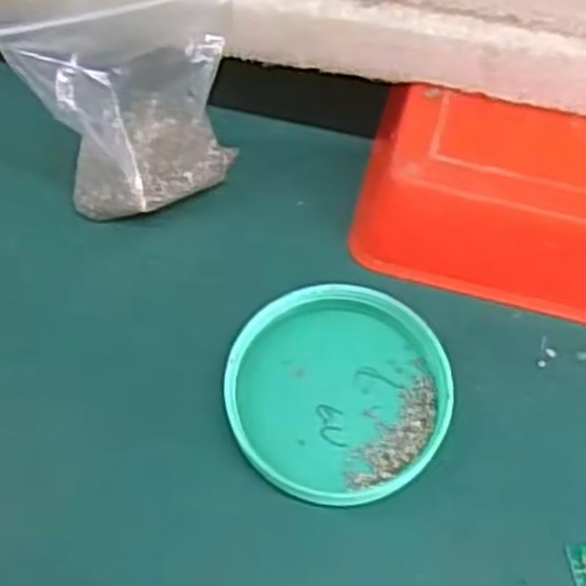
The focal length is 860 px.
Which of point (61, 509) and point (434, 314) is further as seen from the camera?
point (434, 314)

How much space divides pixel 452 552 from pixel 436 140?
0.123m

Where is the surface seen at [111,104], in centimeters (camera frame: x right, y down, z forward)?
(-5.9, -6.1, 27.6)

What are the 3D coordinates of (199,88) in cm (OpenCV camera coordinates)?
(-3.0, -6.6, 27.6)

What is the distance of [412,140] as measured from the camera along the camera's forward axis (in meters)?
0.271

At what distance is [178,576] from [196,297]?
0.089 metres

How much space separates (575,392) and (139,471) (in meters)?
0.137

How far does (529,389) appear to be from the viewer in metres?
0.273

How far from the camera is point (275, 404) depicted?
0.268m

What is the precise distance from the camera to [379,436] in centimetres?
26.3

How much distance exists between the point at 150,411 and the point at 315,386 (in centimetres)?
5.2

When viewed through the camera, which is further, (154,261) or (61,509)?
(154,261)

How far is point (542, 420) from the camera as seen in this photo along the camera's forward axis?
26.8 centimetres

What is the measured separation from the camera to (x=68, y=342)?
0.281 m

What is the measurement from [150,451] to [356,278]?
0.295 ft

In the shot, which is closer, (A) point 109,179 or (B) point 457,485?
(B) point 457,485

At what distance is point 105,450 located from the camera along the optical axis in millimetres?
263

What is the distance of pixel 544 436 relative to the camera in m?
0.265

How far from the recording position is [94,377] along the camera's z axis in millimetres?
274

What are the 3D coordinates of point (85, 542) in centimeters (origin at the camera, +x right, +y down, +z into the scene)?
(-6.0, 7.2, 25.0)

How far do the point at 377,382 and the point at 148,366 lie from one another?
7.3 centimetres
